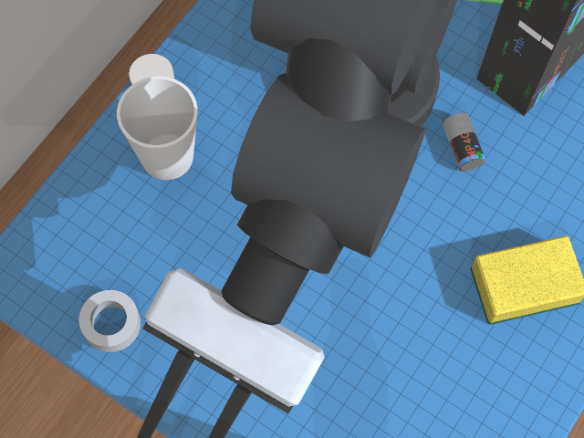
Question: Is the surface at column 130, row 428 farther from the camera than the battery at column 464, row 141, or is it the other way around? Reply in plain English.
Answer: Looks like the surface at column 130, row 428.

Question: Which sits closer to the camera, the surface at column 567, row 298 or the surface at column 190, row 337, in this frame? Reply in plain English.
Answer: The surface at column 190, row 337, by the look of it.

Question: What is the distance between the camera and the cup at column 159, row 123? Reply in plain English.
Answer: About 1.013 m from the camera.

